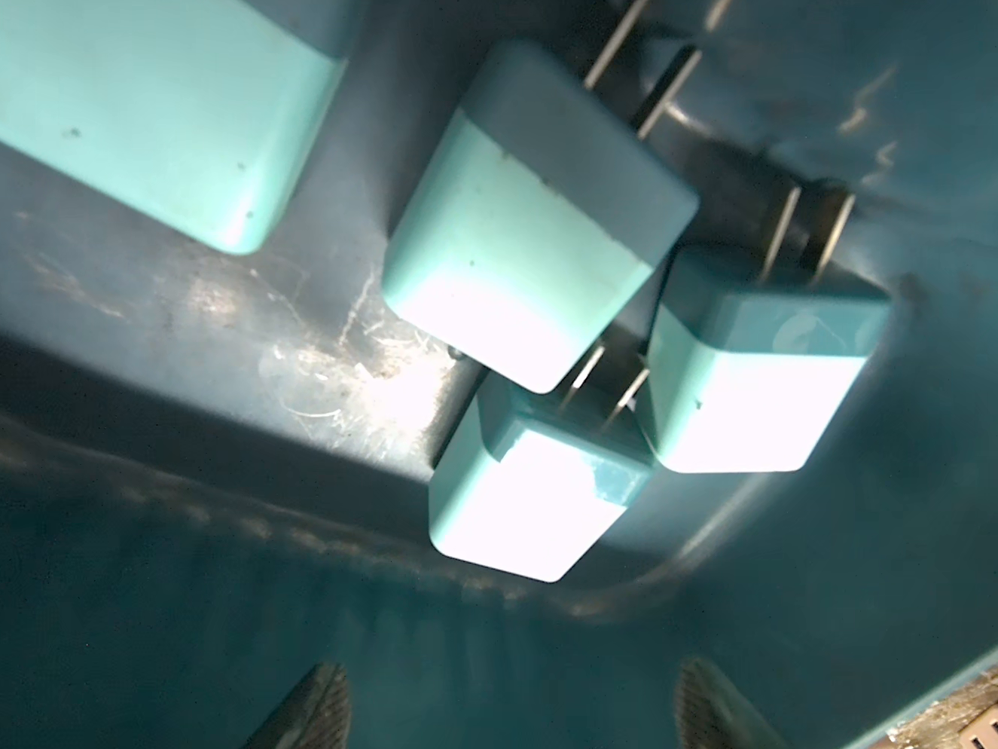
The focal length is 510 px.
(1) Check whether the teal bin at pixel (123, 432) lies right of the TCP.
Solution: no
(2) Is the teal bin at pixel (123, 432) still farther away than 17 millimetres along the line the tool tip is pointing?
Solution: yes
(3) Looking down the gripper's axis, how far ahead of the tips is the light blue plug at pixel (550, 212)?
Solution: ~2.4 centimetres
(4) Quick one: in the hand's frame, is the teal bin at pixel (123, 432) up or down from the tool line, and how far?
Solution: 2.7 centimetres up
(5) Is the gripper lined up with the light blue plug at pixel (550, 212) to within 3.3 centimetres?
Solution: no
